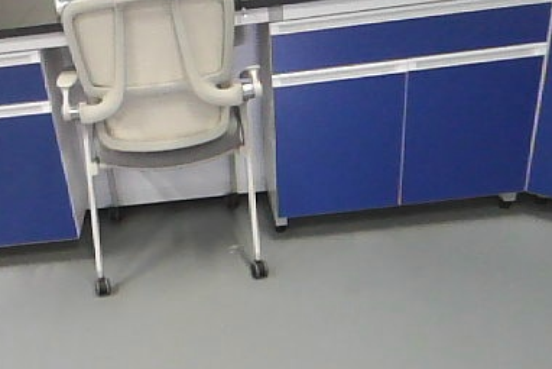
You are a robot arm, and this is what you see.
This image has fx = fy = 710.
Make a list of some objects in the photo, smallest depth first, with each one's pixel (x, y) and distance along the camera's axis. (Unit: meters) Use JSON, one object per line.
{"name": "blue cabinet", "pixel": [468, 129], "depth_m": 2.174}
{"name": "blue cabinet", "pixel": [338, 143], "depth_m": 2.194}

